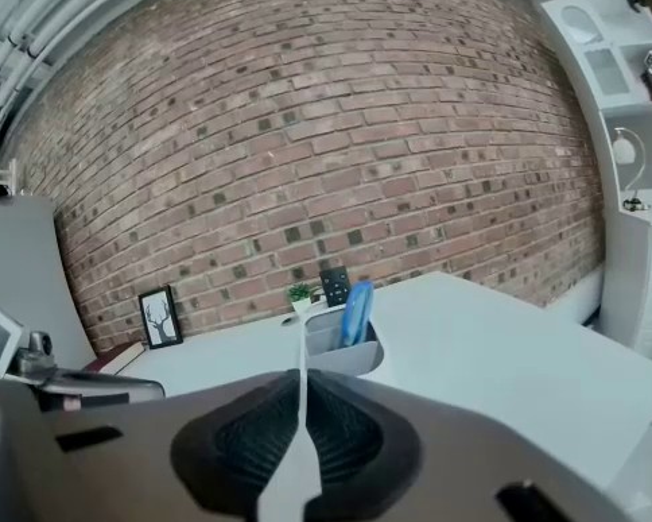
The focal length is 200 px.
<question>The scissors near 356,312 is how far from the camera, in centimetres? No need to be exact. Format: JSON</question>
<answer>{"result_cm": 23}</answer>
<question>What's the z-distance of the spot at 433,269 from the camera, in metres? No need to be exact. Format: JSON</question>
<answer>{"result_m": 0.66}</answer>
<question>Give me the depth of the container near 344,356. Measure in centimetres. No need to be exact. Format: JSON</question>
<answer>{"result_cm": 22}</answer>
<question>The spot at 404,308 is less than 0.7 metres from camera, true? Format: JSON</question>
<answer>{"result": true}</answer>
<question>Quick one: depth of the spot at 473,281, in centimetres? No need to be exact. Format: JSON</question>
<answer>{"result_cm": 69}</answer>
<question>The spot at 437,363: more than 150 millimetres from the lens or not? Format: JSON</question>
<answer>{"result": true}</answer>
